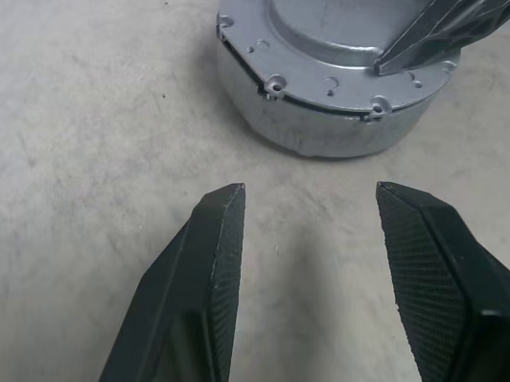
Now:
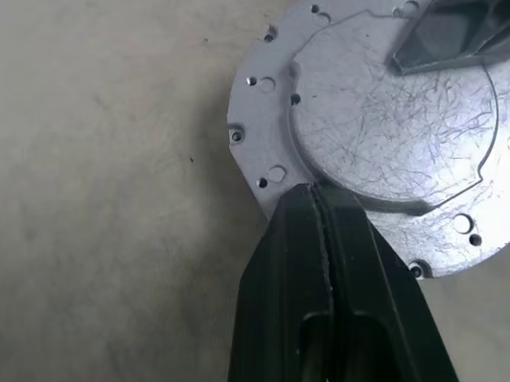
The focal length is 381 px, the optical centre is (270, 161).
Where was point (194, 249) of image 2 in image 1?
[172, 162]
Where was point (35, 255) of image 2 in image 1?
[38, 179]
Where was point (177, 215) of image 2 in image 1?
[156, 138]
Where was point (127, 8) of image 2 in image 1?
out of view
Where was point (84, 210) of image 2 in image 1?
[75, 142]
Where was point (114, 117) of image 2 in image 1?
[92, 70]
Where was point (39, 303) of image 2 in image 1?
[46, 212]
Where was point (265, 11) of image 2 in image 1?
out of view
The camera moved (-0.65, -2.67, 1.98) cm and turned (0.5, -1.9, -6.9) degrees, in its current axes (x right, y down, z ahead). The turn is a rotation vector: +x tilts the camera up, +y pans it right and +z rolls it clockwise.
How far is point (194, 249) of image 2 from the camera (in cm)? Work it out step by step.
Match in image 1: (172, 162)
Lens distortion: small
Without the rotation = (172, 162) rotated by (-0.5, 1.9, 6.9) degrees = (186, 154)
Shift in y = 154 - 249 = -95 px
Pixels from centre = 154 - 161 = -7 px
Depth = (focal length * move down - pixels from centre * move ahead) / shift = (381 * (-2.67) - (-7) * 1.98) / (-95) = (-1017.27 - (-13.86)) / (-95) = -1003.41 / (-95) = 10.6 cm
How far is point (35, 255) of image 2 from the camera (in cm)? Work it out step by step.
Match in image 1: (38, 179)
Lens distortion: small
Without the rotation = (38, 179) rotated by (-0.5, 1.9, 6.9) degrees = (54, 155)
Shift in y = 155 - 255 = -100 px
Pixels from centre = 155 - 161 = -6 px
Depth = (focal length * move down - pixels from centre * move ahead) / shift = (381 * (-2.67) - (-6) * 1.98) / (-100) = (-1017.27 - (-11.88)) / (-100) = -1005.39 / (-100) = 10.1 cm
